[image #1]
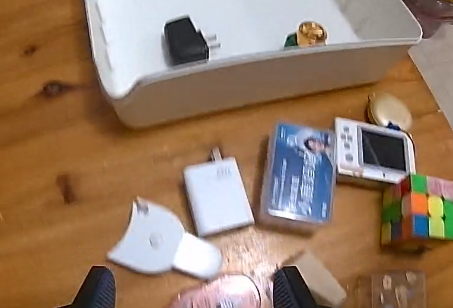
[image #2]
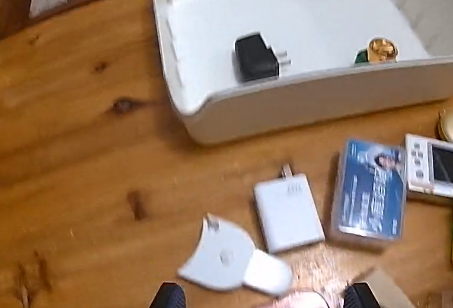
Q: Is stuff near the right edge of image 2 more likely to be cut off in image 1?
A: no
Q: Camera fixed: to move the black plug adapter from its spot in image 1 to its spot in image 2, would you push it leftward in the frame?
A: no
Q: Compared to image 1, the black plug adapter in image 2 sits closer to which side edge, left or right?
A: right
